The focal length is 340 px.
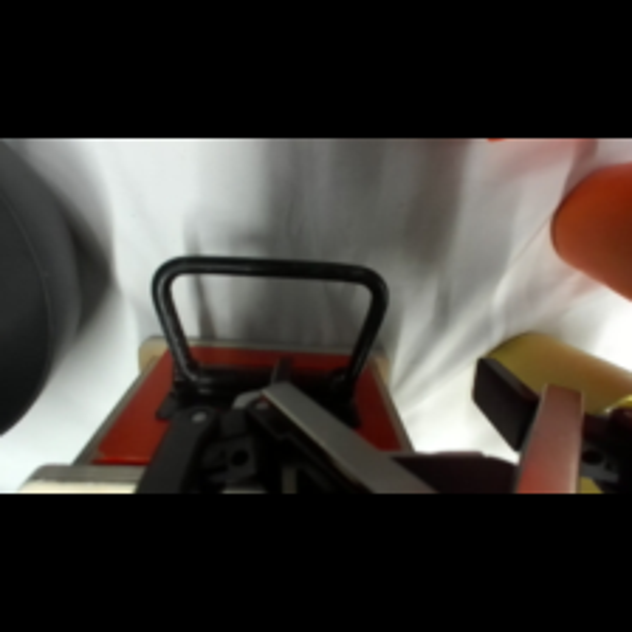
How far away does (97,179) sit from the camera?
0.177 metres

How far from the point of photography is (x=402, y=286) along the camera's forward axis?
0.207 metres

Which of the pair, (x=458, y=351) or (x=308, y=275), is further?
(x=458, y=351)

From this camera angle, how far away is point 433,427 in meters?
0.251

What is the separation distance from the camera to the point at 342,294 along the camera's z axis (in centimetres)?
20.7

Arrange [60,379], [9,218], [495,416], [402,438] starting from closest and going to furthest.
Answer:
[495,416] < [402,438] < [9,218] < [60,379]

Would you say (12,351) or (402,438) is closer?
(402,438)

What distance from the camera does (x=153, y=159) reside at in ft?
0.572

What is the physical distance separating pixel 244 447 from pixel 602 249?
189mm

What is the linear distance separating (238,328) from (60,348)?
3.51 inches

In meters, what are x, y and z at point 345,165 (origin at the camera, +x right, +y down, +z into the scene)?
(0.015, -0.082, 0.180)

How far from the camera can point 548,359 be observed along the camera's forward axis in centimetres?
19.5

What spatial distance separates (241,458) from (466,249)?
171 millimetres

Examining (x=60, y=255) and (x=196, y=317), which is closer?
(x=60, y=255)

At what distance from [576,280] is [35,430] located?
371 mm

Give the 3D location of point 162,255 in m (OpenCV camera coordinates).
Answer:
(-0.088, -0.037, 0.193)

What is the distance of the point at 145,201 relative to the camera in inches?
7.16

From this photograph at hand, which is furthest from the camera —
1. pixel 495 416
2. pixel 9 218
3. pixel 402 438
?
pixel 9 218

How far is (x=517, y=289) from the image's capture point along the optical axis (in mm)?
213

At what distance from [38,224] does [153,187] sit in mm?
60

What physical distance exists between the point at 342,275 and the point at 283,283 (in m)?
0.066

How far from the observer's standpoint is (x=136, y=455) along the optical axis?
0.130 m

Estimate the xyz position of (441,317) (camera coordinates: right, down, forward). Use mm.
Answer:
(79, -2, 217)
